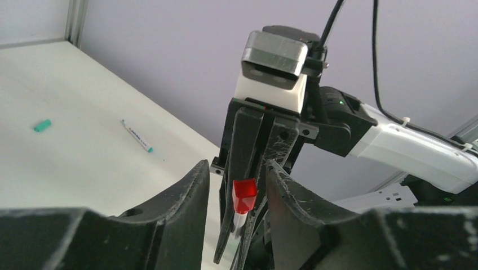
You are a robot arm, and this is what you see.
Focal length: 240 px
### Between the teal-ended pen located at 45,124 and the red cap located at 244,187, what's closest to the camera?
The red cap.

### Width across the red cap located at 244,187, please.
Around 1.4 centimetres.

